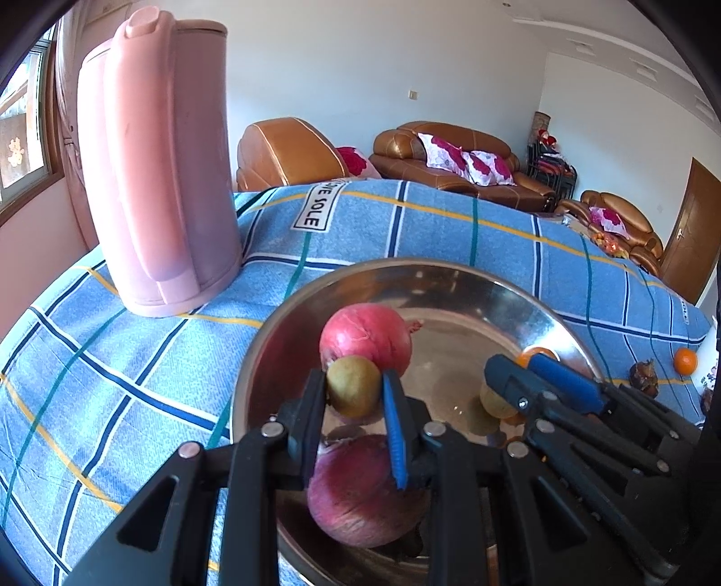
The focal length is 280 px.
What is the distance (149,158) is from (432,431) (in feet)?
0.497

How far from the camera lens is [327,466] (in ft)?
0.281

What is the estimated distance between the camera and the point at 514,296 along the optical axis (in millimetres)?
194

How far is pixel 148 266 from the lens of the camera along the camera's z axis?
11.7 centimetres

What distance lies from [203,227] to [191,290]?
0.052 meters

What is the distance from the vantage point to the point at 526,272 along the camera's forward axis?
24.0 centimetres

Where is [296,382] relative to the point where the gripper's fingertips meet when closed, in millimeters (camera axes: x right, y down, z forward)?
(-32, 8, 23)

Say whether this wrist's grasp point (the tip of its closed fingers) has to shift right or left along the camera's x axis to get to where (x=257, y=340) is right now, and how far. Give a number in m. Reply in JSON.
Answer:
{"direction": "left", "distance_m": 0.050}

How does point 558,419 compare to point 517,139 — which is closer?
point 558,419

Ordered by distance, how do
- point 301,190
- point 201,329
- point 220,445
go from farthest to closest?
point 301,190 → point 201,329 → point 220,445

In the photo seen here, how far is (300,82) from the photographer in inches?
63.96

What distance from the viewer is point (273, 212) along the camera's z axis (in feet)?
0.907

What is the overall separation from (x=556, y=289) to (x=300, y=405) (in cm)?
28.3

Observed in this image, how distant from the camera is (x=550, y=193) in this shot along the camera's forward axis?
8.141 feet

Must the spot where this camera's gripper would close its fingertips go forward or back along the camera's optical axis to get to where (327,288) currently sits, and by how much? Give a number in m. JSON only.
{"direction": "forward", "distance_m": 0.051}

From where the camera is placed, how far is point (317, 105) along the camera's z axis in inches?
71.64

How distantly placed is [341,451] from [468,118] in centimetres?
352.2

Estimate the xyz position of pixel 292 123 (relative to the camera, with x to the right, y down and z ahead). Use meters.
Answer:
(-0.276, -0.847, 1.040)

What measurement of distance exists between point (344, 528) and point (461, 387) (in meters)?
0.129

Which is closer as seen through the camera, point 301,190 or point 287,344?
point 287,344

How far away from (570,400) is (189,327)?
24.5cm

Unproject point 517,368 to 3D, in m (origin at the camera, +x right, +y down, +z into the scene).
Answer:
(0.081, 0.030, 0.116)

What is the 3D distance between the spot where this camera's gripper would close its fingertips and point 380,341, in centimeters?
2.4

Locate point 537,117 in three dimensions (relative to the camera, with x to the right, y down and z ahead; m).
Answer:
(2.873, -2.957, 2.759)

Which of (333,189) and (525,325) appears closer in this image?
(525,325)

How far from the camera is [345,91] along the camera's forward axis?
71.65 inches

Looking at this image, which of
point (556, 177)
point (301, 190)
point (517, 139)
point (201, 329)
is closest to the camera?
point (201, 329)
